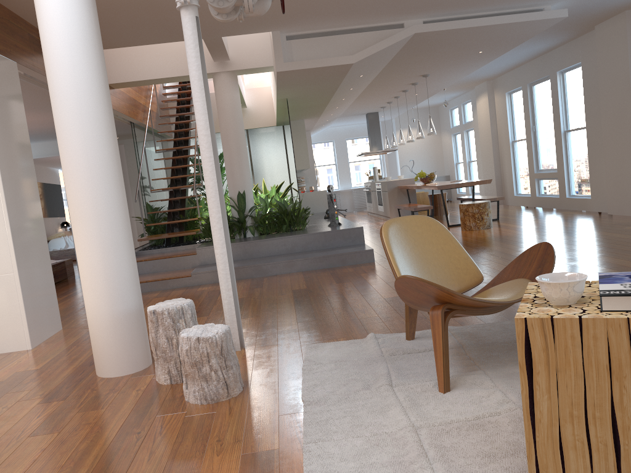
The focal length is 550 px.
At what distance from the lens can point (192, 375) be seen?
2640mm

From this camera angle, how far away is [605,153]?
7928 mm

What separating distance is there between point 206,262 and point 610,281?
5.53m

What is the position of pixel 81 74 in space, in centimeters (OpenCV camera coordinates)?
(-131, -91, 306)

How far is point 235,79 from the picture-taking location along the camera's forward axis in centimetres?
728

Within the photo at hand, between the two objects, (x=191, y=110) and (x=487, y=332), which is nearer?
(x=487, y=332)

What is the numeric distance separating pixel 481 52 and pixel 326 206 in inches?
176

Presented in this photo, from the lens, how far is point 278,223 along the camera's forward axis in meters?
7.39

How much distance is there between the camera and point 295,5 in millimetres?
5301

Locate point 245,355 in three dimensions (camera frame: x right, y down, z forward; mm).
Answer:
(-425, 725, 3321)

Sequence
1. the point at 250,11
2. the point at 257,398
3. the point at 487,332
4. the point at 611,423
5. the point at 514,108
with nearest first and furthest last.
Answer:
the point at 611,423 → the point at 257,398 → the point at 487,332 → the point at 250,11 → the point at 514,108

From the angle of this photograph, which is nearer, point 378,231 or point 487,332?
point 487,332

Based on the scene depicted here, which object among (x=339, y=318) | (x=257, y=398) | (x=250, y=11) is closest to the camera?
(x=257, y=398)

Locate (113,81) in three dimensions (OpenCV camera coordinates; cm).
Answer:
(-261, -201, 707)

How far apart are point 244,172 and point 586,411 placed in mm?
6167

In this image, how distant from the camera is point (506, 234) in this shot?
286 inches

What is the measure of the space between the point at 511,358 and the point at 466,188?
39.7ft

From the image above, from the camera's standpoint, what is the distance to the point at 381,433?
2.09 m

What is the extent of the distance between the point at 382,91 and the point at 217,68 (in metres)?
4.03

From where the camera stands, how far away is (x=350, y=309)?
416 cm

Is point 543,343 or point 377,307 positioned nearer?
point 543,343

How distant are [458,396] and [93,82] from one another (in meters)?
2.56

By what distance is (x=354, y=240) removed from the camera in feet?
22.5
